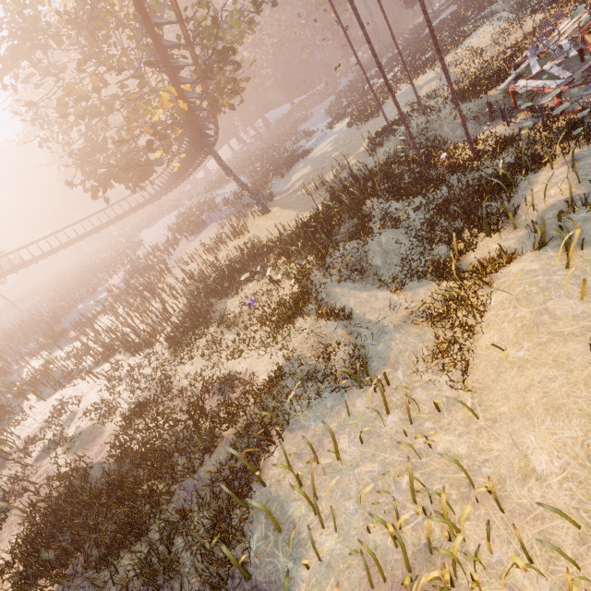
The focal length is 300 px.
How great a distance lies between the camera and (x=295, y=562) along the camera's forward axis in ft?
17.9

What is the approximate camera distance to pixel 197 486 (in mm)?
7641

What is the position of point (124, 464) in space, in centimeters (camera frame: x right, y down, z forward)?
(-525, 516, 905)

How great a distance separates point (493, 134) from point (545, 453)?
13678 mm

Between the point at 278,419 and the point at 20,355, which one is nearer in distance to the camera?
the point at 278,419

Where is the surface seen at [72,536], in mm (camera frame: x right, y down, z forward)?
(-5890, 6354, 7805)

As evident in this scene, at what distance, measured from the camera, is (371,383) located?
310 inches

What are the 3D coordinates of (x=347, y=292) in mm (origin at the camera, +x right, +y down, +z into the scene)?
(2024, -125, 11461)

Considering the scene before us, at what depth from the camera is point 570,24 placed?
14.8m

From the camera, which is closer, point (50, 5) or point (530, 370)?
point (530, 370)

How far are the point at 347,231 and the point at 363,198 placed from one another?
1.82 metres

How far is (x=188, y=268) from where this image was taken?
2258 centimetres

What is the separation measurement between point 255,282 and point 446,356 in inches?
316

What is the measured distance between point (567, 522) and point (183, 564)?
707 cm

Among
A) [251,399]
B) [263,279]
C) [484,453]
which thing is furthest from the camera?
[263,279]

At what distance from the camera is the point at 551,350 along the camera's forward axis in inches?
238

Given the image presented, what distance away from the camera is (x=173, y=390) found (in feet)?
38.2

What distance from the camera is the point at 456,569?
15.8 feet

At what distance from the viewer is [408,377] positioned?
805cm

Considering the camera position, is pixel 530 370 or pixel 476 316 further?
pixel 476 316

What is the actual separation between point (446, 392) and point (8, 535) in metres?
14.0

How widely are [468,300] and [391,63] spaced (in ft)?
152

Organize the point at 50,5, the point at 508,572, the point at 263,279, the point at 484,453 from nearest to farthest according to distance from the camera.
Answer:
the point at 508,572 → the point at 484,453 → the point at 263,279 → the point at 50,5
